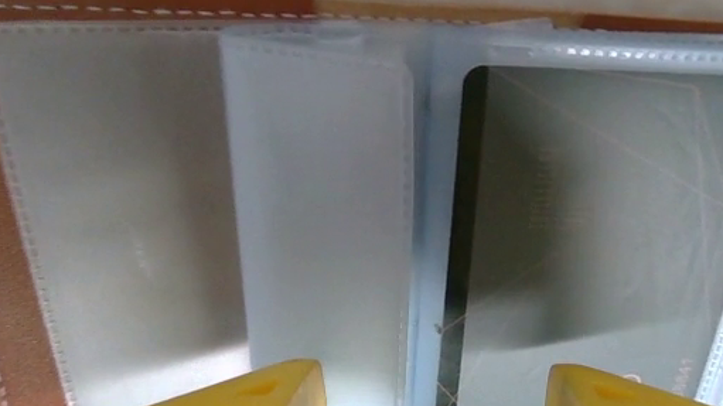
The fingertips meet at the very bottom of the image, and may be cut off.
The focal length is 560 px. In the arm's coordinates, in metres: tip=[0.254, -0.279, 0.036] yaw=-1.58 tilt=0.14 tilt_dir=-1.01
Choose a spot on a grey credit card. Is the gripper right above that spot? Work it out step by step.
Grey credit card: at (623, 252)
Where the gripper would land: (429, 351)
Gap right in the image ~ 0.035 m
Gap up in the image ~ 0.019 m
Image right, in the arm's axes = (cos(yaw), sin(yaw)) = (cos(-1.58), sin(-1.58)) = (-0.009, -1.000)
Image up, in the arm's axes = (-sin(yaw), cos(yaw)) = (1.000, -0.009)
Move = gap right * image right + gap up * image up = 0.035 * (-0.009, -1.000) + 0.019 * (1.000, -0.009) = (0.019, -0.035) m
Target = tip + move = (0.254, -0.279) + (0.019, -0.035) = (0.273, -0.314) m
Distance to move = sqrt(0.019**2 + (-0.035)**2) = 0.040 m
Lined up (within 0.02 m)? 0.040 >= 0.02, so no
